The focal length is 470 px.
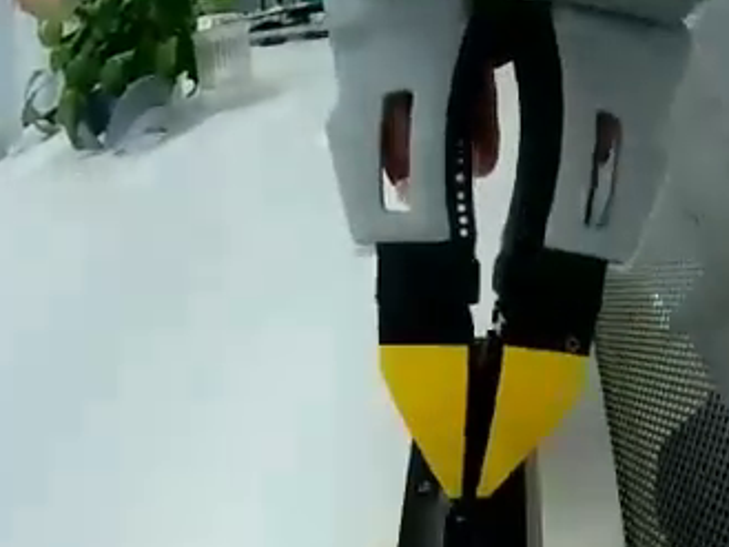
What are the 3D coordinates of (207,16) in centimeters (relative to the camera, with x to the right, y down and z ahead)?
(-22.9, -35.6, 54.9)

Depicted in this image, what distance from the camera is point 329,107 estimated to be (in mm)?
567

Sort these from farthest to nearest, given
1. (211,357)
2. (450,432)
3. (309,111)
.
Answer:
(309,111), (211,357), (450,432)

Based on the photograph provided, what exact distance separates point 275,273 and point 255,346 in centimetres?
5.8

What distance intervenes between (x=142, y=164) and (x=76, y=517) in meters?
0.422

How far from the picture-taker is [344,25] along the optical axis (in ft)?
0.372

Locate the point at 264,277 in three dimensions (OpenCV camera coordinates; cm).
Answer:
(-5.6, 0.1, 26.0)

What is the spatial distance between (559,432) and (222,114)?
24.16 inches

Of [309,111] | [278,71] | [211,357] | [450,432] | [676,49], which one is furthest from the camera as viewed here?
[278,71]

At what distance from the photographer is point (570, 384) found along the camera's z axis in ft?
0.392

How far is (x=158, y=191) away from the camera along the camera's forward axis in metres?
0.400

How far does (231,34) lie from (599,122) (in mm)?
615

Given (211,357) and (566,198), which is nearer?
(566,198)

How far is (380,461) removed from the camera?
156 mm

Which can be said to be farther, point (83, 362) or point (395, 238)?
point (83, 362)

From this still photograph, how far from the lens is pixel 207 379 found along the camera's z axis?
0.654 ft

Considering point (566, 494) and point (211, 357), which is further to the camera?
point (211, 357)

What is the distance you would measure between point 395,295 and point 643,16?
101 mm

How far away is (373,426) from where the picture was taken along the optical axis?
169mm

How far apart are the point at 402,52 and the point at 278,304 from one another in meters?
0.154

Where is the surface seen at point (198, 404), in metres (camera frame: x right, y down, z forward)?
(-0.073, 0.052, 0.188)

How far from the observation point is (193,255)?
292mm

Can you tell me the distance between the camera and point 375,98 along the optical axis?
11.8 cm
